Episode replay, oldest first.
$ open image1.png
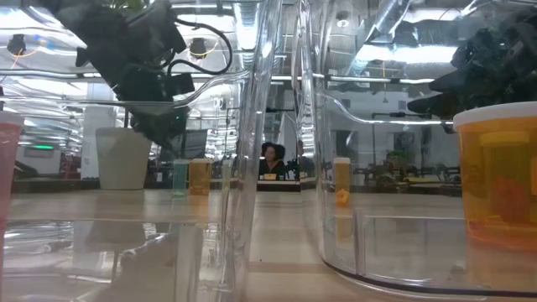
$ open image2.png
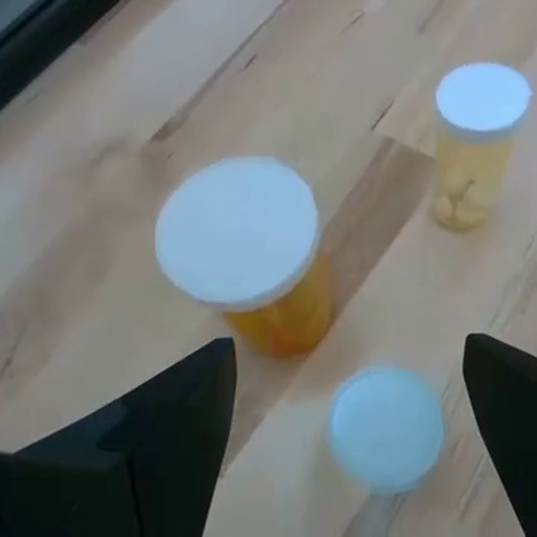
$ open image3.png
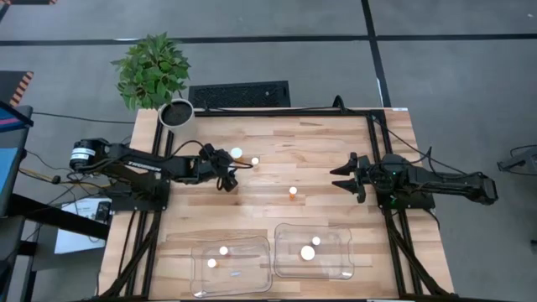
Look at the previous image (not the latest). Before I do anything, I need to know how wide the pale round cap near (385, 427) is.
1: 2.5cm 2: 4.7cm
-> 1
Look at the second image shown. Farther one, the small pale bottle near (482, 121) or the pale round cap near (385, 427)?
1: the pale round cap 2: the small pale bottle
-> 2
